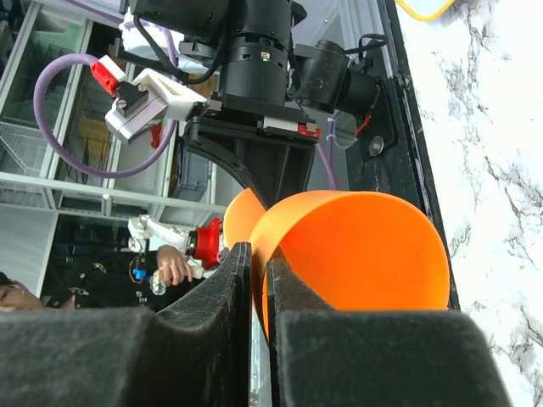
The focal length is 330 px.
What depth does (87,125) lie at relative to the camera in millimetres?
2237

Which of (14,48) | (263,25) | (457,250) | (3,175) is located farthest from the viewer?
(14,48)

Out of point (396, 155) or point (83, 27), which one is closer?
point (396, 155)

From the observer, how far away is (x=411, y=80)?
460 millimetres

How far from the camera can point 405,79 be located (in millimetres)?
471

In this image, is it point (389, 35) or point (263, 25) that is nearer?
point (263, 25)

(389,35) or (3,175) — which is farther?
(3,175)

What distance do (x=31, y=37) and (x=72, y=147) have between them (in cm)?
86.8

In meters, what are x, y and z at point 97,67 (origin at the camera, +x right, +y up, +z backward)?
(-0.119, 0.093, -0.221)

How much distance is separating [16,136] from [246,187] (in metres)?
2.438

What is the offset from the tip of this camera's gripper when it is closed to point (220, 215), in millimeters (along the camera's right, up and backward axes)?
(-364, -48, -2138)

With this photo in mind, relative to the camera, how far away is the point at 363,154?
0.526m

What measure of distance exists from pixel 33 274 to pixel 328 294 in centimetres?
271.1

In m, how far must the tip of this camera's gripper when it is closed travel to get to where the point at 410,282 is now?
0.073

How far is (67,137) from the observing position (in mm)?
2144

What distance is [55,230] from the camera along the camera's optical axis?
7.898 feet

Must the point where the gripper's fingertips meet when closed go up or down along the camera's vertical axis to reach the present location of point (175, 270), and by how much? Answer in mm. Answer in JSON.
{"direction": "down", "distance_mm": 174}

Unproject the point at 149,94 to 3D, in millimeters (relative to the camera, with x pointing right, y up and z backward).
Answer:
(-89, 80, -237)

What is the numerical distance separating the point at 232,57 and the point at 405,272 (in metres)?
0.205

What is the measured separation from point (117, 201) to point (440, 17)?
2167 mm

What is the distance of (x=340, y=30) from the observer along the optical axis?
25.65 inches

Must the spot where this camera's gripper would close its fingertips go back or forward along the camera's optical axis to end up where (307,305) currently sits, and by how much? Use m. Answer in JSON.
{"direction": "back", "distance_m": 0.071}

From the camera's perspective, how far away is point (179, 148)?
2.331 meters

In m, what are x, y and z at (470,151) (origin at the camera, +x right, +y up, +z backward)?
(0.217, 0.060, -0.364)

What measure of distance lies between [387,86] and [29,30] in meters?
2.679

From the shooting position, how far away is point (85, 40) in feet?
7.718

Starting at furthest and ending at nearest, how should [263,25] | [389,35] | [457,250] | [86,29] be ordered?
[86,29]
[389,35]
[457,250]
[263,25]
